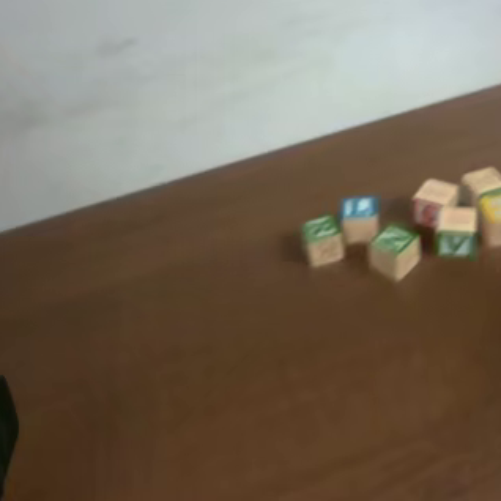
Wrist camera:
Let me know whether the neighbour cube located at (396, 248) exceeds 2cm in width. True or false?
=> true
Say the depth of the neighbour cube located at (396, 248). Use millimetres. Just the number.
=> 418
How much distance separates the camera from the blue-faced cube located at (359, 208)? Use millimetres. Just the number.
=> 461
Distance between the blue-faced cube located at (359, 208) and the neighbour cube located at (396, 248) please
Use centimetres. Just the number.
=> 5.9
